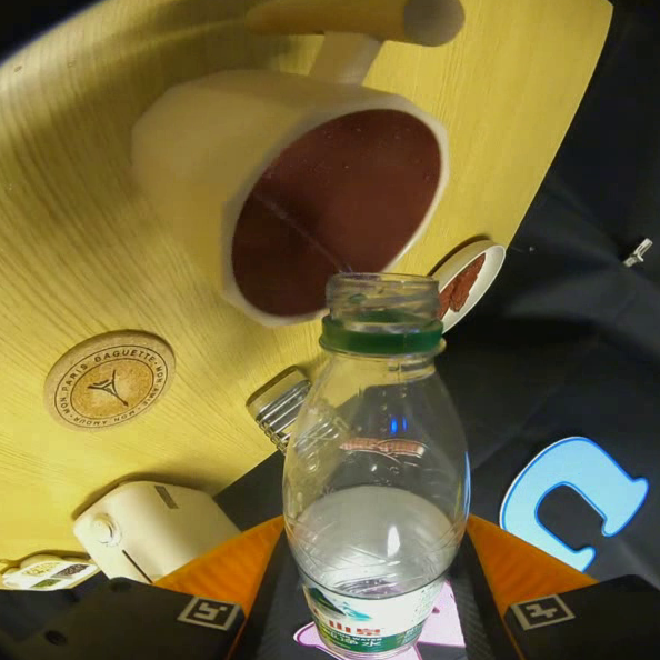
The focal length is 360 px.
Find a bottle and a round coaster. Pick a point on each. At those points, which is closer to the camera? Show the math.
Bottle: pixel (375, 486), depth ≈ 9.3 cm
Round coaster: pixel (108, 380), depth ≈ 19.4 cm
Comparison: 9.3 < 19.4
Closer to the camera: bottle
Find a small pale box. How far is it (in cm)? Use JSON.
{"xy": [152, 528], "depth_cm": 24.7}
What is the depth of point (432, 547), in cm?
9.6
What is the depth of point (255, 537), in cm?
11.6
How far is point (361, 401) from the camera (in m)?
0.09
